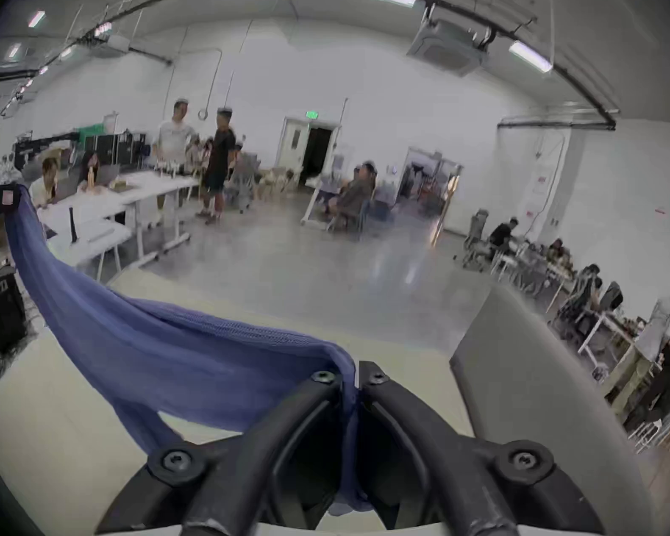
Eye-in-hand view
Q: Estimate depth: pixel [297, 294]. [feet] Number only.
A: 7.6
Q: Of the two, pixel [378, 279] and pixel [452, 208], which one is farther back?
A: pixel [452, 208]
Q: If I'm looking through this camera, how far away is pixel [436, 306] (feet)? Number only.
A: 8.7
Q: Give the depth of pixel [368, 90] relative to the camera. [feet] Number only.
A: 17.1
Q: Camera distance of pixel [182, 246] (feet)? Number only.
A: 8.2
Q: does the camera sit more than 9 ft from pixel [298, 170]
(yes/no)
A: yes
